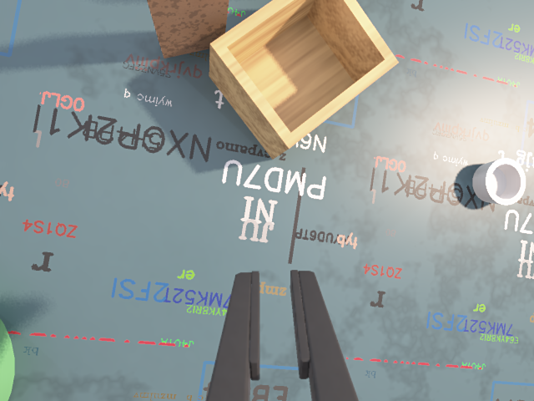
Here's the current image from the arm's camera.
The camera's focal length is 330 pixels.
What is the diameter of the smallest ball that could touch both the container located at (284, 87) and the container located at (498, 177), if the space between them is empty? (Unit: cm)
9.8cm

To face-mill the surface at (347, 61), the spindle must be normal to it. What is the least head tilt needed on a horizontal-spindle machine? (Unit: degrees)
0°

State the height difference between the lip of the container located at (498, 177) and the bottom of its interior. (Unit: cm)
1.0cm

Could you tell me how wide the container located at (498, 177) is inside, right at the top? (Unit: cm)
2.4cm

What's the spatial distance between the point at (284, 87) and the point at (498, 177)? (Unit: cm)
16.3cm

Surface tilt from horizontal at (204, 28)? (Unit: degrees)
90°

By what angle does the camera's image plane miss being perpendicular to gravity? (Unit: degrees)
10°

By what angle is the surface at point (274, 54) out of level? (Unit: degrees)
0°

